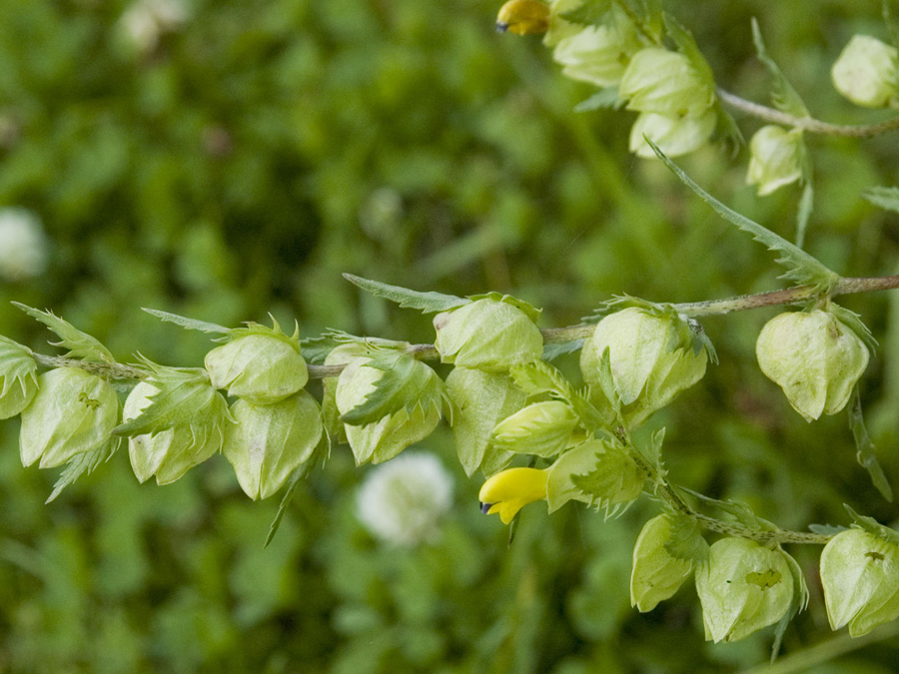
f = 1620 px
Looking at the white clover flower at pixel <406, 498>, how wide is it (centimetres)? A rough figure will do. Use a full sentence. For the white clover flower at pixel <406, 498>, the width is 2 centimetres.
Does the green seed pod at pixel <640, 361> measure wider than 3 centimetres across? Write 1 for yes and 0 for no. 0
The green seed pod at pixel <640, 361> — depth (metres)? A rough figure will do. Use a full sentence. The distance between the lens and the green seed pod at pixel <640, 361> is 0.17 metres.
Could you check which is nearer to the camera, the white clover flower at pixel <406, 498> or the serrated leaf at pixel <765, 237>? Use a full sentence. Looking at the white clover flower at pixel <406, 498> and the serrated leaf at pixel <765, 237>, the camera sits closer to the serrated leaf.
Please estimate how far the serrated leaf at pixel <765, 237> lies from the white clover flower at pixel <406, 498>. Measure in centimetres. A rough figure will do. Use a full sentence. The distance of the serrated leaf at pixel <765, 237> from the white clover flower at pixel <406, 498> is about 18 centimetres.
